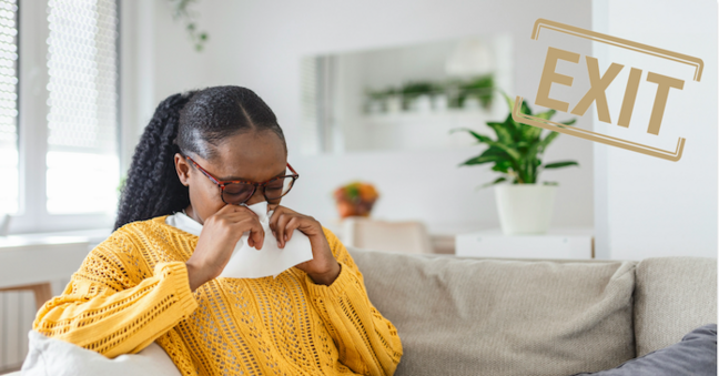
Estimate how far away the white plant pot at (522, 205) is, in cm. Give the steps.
Opposite edges: (495, 201), (554, 201)
True span ≈ 19.3 cm
Span in pixels = 554 − 495 = 59 px
Focal length ≈ 560 px
Distance from the camera = focal length × true span / span in pixels = 560 × 19.3 / 59 = 183.2 cm
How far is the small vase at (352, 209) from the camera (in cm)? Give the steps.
Opposite edges: (336, 206), (372, 206)
True span ≈ 19.9 cm
Span in pixels = 372 − 336 = 36 px
Distance from the camera = focal length × true span / span in pixels = 560 × 19.9 / 36 = 309.6 cm
